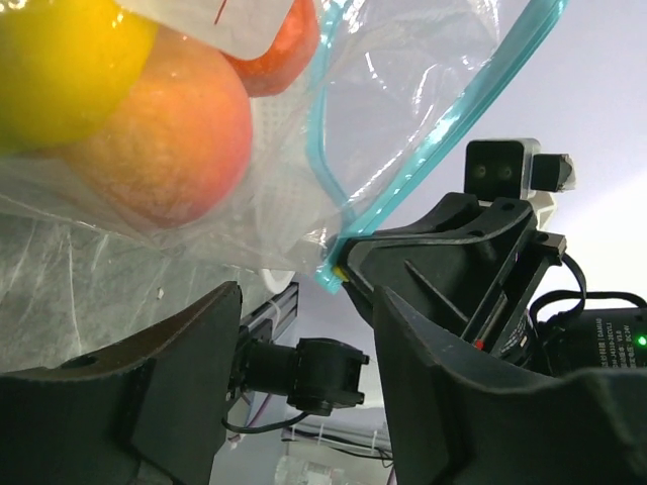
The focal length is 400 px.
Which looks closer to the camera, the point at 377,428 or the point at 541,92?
the point at 541,92

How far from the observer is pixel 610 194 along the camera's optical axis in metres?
0.67

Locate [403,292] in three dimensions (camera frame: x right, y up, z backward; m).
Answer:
(0.038, -0.022, -0.184)

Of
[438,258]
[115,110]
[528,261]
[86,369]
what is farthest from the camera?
[528,261]

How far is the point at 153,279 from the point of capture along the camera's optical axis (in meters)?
0.31

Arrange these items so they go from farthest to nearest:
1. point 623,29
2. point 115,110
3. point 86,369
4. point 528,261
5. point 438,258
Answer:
1. point 623,29
2. point 528,261
3. point 438,258
4. point 115,110
5. point 86,369

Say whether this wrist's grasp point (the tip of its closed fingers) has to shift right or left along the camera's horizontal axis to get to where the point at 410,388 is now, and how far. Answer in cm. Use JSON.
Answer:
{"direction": "right", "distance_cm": 2.6}

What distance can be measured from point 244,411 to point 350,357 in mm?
189

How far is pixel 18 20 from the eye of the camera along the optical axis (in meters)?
0.07

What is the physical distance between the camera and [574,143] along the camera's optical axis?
0.67 metres

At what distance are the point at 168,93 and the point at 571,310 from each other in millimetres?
263

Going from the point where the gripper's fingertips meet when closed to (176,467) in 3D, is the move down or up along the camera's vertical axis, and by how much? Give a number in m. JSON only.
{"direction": "down", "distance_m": 0.032}

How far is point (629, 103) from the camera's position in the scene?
646 millimetres

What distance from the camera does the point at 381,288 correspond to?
0.460ft

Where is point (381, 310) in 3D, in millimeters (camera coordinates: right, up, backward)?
(20, -22, -132)

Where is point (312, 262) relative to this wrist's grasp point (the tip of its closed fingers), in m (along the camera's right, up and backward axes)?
(0.002, 0.011, -0.016)

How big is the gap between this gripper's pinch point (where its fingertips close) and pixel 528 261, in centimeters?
14.0

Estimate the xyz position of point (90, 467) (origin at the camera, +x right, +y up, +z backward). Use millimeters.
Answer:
(-36, -34, -60)

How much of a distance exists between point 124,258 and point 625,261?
30.49 inches

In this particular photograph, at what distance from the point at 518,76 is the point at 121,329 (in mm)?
716

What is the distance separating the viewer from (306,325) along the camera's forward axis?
81.4 cm

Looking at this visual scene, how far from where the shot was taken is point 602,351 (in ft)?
0.75

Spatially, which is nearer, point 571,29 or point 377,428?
point 571,29

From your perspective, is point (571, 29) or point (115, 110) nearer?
point (115, 110)

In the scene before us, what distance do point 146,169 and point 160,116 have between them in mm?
14

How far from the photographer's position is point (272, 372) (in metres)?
0.48

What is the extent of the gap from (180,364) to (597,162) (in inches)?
30.79
